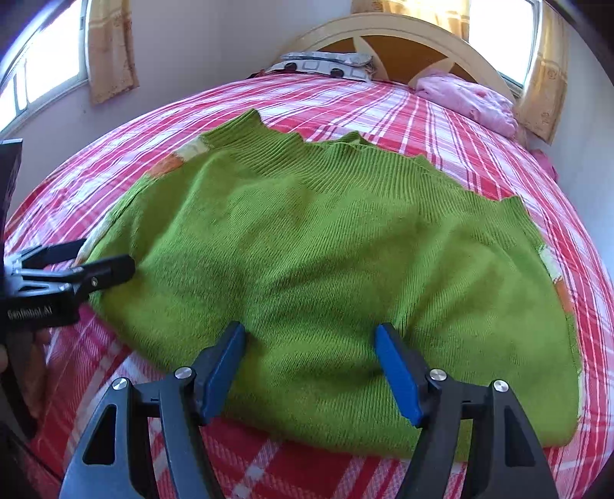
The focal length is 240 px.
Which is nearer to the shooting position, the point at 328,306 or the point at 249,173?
the point at 328,306

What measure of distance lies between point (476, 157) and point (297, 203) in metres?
0.417

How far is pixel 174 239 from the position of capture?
134 mm

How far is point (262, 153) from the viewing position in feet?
0.715

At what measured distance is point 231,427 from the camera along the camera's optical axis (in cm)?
9.0

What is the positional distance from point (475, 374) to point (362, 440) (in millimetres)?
73

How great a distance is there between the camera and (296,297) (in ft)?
0.376

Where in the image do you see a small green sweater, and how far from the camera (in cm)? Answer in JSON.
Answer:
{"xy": [307, 246], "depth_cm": 13.3}

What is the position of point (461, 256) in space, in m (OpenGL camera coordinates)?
(0.111, 0.006, -0.146)

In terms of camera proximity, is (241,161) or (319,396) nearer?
(319,396)

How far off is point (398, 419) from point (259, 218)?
14.1 cm

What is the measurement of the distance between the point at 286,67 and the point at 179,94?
2.668 feet

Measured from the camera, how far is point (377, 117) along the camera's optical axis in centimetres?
41.2

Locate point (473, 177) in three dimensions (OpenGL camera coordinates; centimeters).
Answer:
(24.8, 13.1, -27.2)

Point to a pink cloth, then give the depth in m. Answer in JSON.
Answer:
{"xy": [468, 100], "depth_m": 0.704}

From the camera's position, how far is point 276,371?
0.322ft

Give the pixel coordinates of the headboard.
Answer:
(384, 42)

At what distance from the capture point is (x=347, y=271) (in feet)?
0.401

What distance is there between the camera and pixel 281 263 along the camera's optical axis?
0.125 meters

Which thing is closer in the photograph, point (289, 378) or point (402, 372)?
point (402, 372)
